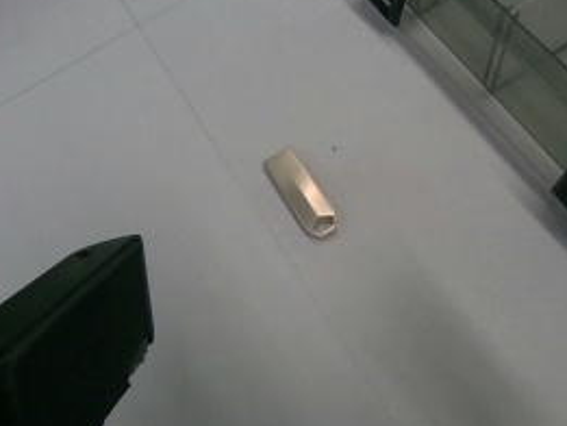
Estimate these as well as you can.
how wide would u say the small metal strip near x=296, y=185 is around 13 mm
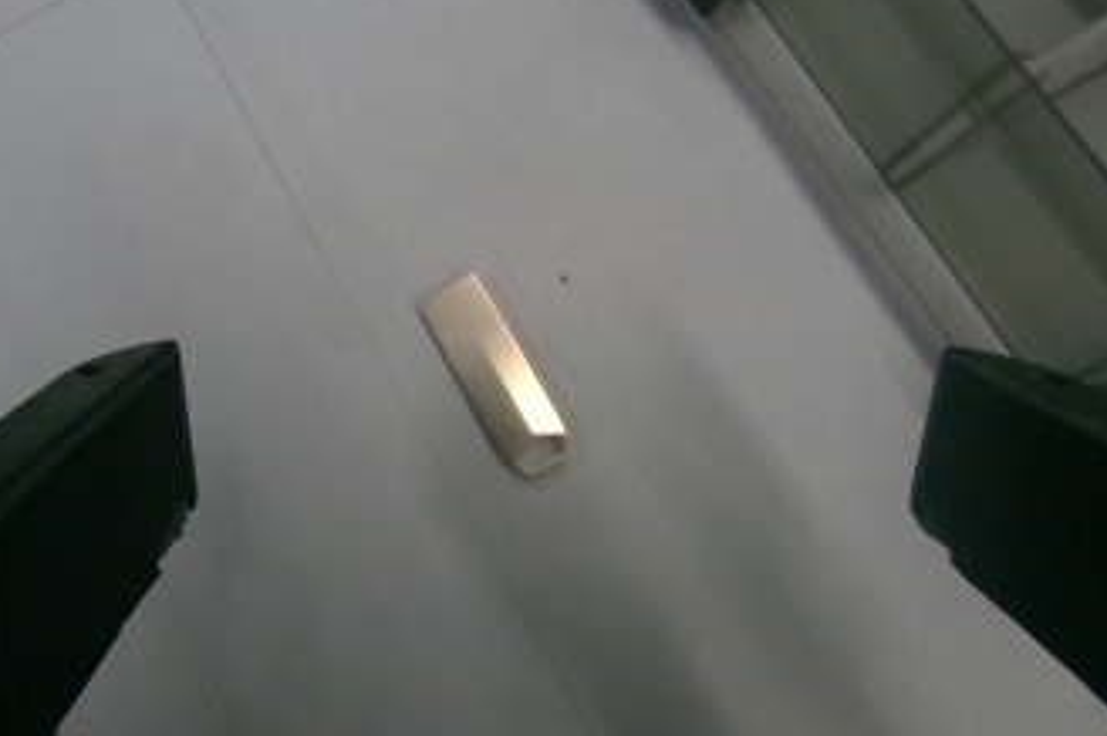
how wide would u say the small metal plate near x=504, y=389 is around 12 mm
